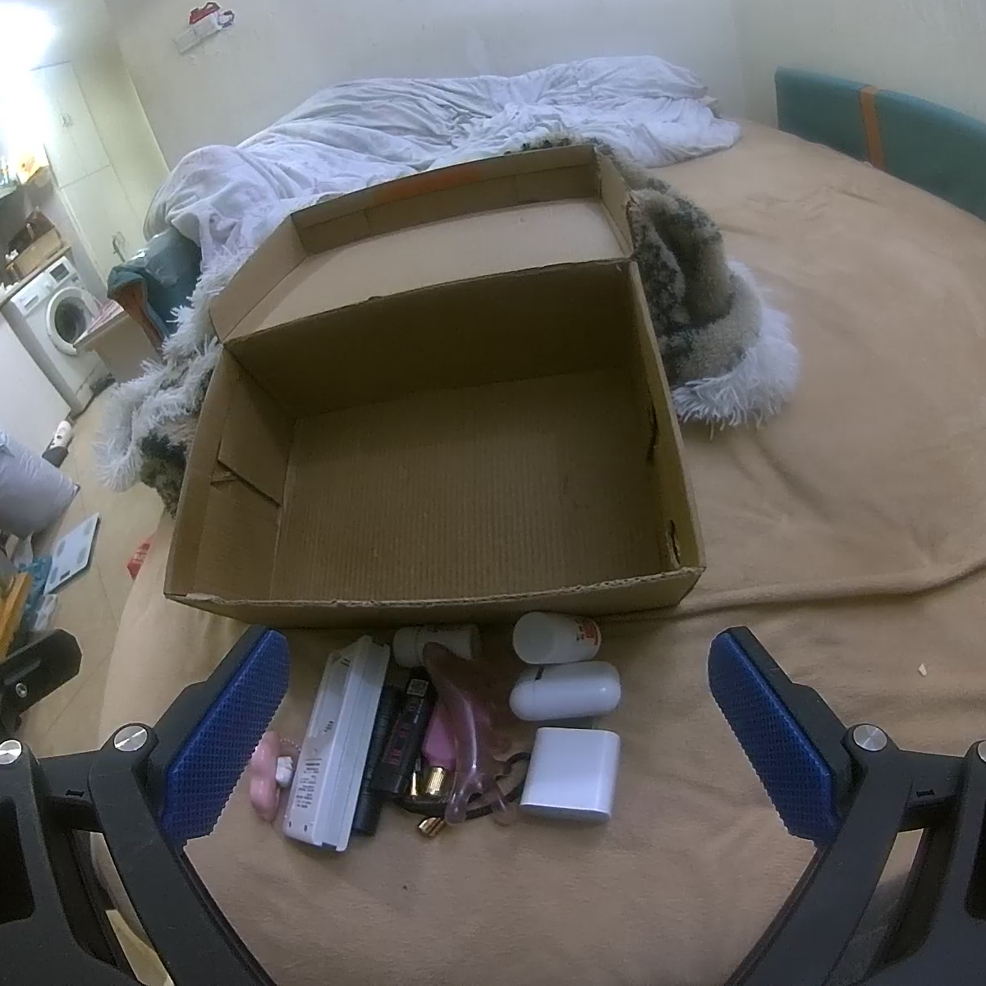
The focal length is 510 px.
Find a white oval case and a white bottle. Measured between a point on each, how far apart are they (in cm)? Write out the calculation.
White oval case: pixel (565, 691), depth ≈ 23.0 cm
White bottle: pixel (553, 638), depth ≈ 24.3 cm
Gap in the image plane ≈ 2.4 cm
Depth gap = 24.3 - 23.0 = 1.3 cm
Total distance = √(gap in the image plane² + depth gap²) = √(2.4² + 1.3²) = 2.7 cm
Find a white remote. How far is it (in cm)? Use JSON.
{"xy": [332, 747], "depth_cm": 22.4}
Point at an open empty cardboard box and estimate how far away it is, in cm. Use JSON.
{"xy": [437, 493], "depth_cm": 34.4}
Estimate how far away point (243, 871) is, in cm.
19.9
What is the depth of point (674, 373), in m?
0.368
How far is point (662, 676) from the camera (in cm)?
24.5
